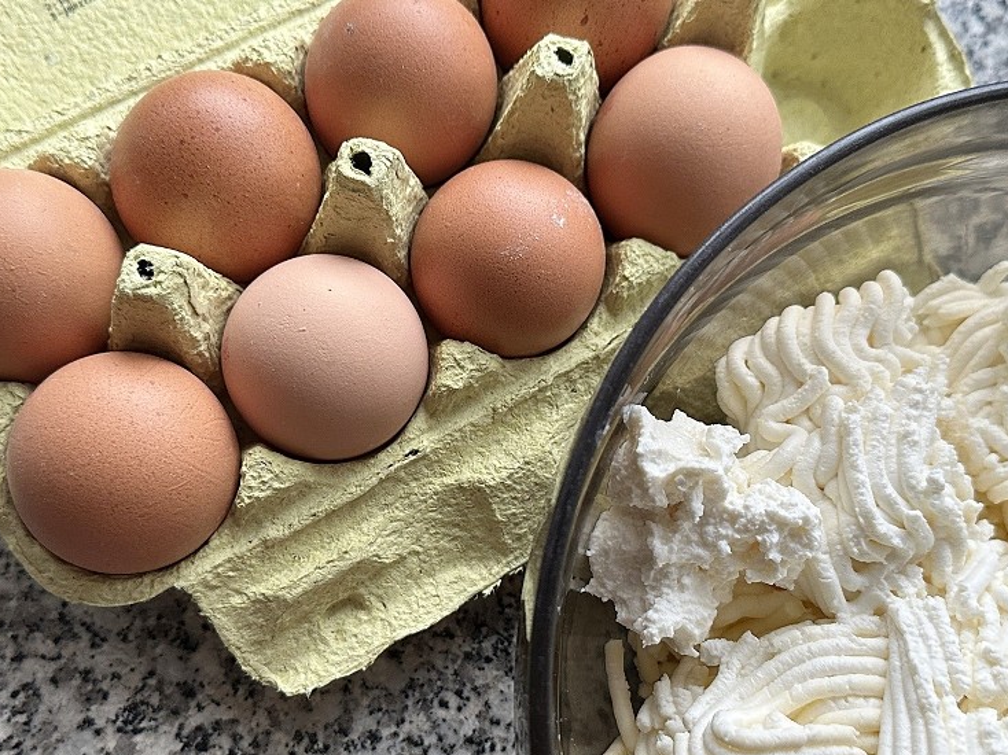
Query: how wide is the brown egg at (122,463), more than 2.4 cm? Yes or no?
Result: yes
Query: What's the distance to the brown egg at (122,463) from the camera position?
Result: 24.2 cm, roughly.
